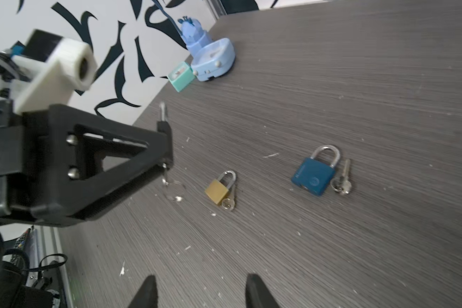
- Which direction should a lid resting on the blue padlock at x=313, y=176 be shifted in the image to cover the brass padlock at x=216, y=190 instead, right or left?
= left
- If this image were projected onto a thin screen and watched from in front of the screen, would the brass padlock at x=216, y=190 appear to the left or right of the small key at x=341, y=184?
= left
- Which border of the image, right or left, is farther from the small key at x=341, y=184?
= left
